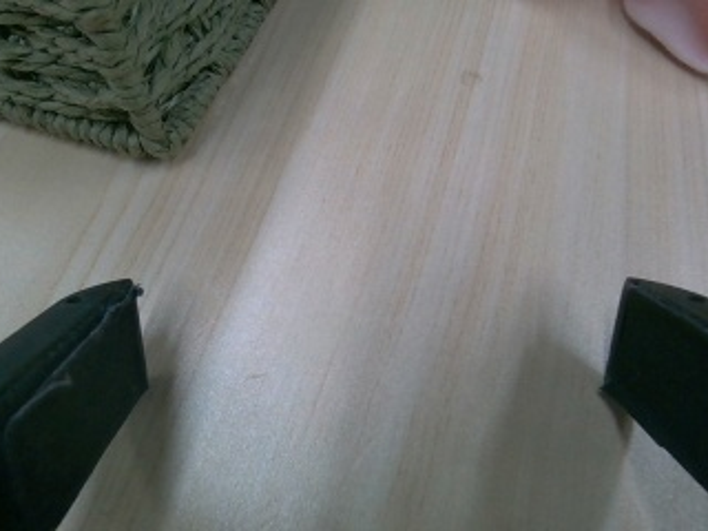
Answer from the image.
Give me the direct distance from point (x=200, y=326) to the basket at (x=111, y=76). approximately 5.5cm
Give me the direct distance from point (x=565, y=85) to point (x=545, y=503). approximately 11.0cm
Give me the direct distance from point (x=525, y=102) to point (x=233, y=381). approximately 10.7cm
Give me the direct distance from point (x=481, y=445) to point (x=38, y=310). approximately 9.6cm
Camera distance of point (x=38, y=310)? approximately 9.9cm
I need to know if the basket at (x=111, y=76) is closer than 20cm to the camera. yes
